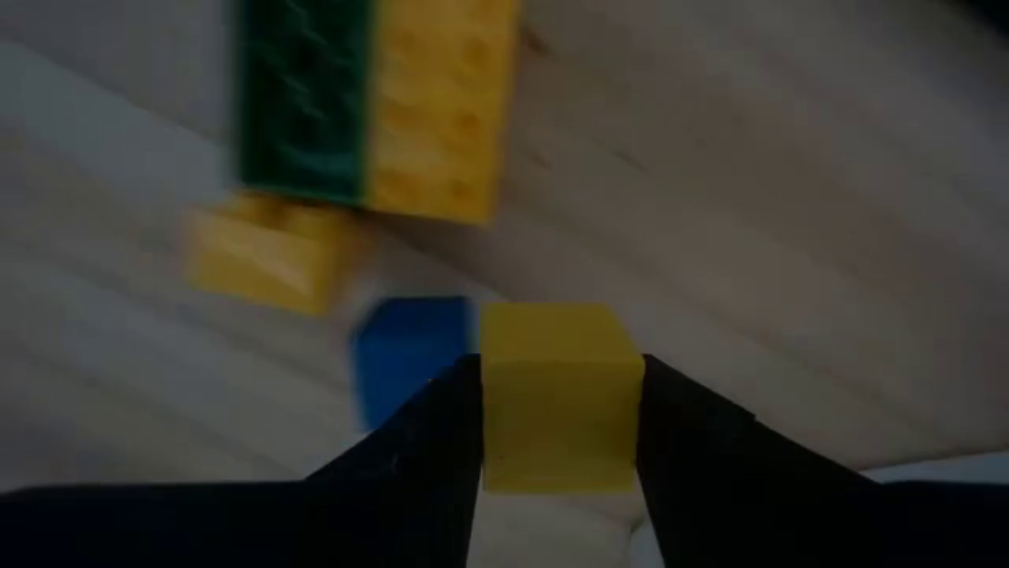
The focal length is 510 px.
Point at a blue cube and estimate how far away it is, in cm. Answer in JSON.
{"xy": [407, 355], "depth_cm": 13.2}
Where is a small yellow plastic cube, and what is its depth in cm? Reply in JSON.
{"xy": [555, 393], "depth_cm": 9.6}
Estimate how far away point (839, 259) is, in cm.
15.5
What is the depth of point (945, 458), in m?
0.177
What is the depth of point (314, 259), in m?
0.123
